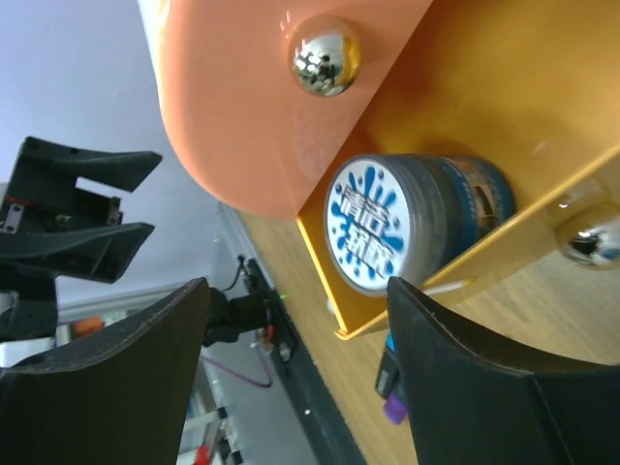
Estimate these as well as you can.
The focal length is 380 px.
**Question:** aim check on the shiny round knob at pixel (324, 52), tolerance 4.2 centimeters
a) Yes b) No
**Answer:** b

